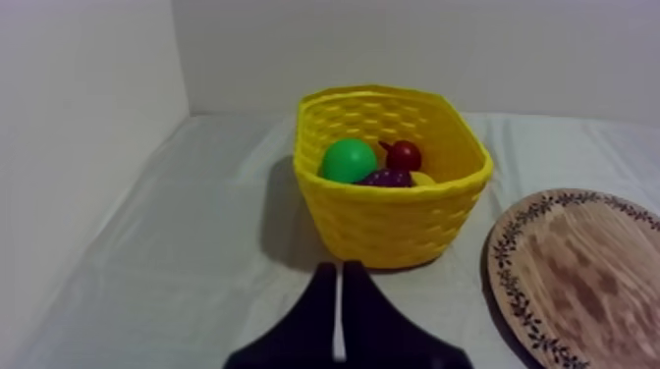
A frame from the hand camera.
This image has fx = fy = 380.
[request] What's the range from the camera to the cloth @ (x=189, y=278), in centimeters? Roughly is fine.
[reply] About 38 centimeters.
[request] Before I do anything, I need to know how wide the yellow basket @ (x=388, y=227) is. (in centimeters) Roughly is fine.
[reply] About 17 centimeters.
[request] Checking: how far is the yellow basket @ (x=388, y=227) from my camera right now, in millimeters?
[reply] About 333 millimeters.
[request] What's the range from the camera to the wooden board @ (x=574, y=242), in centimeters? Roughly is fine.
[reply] About 38 centimeters.
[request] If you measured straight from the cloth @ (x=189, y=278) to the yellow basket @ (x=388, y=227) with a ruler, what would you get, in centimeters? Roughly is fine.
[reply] About 22 centimeters.
